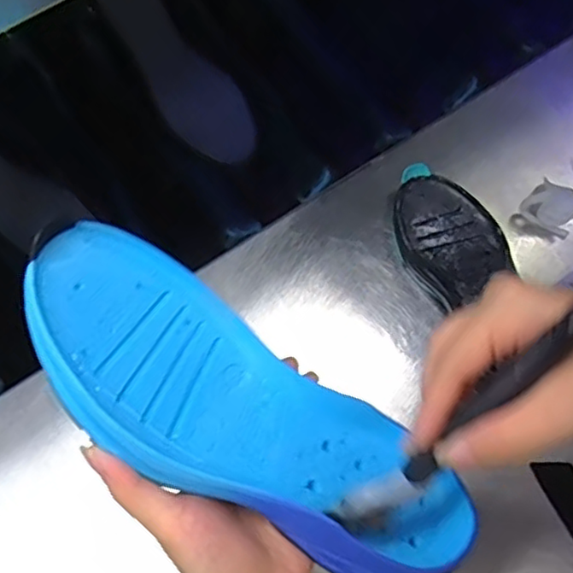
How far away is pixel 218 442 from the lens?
0.315 metres

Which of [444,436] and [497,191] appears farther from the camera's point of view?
[497,191]

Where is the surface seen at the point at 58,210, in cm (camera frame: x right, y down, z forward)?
(-21.3, -7.1, 60.1)

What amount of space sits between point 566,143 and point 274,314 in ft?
1.093

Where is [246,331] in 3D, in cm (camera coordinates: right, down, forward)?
(-2.2, 2.5, 34.6)

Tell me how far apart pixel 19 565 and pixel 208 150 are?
41.4 centimetres

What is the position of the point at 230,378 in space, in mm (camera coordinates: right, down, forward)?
(-30, 49, 338)

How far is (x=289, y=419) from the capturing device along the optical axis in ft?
1.114

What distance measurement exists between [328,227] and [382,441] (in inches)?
10.60

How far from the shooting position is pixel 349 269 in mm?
564

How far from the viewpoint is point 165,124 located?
0.657 m

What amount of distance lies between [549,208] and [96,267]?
408 millimetres

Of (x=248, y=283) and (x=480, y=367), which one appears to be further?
(x=248, y=283)

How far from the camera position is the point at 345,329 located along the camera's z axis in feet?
1.798

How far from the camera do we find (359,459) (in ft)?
1.140

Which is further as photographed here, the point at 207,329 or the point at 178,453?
the point at 207,329

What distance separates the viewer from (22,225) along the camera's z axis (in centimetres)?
61.1

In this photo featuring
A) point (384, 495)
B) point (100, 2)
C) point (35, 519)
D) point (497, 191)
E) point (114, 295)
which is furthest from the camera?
point (100, 2)

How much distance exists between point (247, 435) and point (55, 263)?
12.7 cm

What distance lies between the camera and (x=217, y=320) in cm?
34.6

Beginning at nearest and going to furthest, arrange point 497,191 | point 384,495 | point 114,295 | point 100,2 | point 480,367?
point 480,367 < point 384,495 < point 114,295 < point 497,191 < point 100,2

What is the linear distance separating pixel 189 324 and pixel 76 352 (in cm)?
6.4

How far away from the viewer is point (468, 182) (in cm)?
57.3
